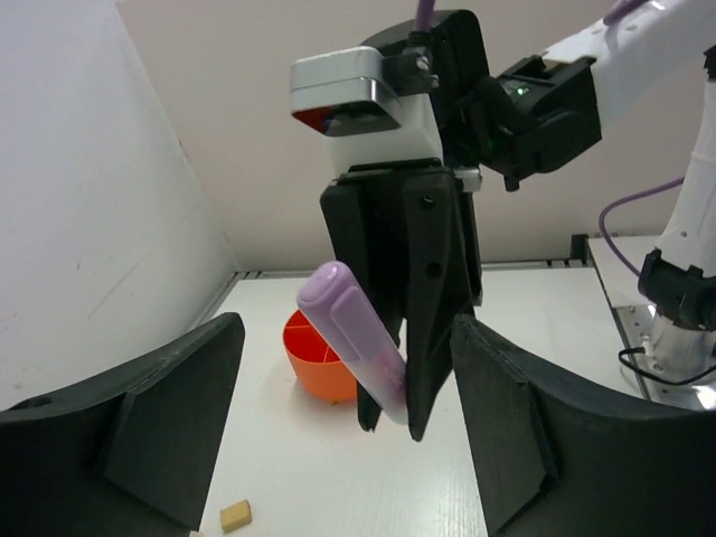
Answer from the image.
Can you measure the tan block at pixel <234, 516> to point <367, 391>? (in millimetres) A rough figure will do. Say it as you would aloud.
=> Three hundred ninety-one millimetres
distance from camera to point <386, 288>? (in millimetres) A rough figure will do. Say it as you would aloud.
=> Two hundred thirty-six millimetres
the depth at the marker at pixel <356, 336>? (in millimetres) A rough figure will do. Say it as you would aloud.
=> One hundred sixty-nine millimetres
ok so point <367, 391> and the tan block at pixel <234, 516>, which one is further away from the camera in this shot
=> The tan block at pixel <234, 516>
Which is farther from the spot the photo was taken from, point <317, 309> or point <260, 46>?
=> Point <260, 46>
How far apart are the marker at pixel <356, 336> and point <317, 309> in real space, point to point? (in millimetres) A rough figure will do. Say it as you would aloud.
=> Twenty-two millimetres
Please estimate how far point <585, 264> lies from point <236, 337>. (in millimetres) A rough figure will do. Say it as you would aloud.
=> Eight hundred seven millimetres
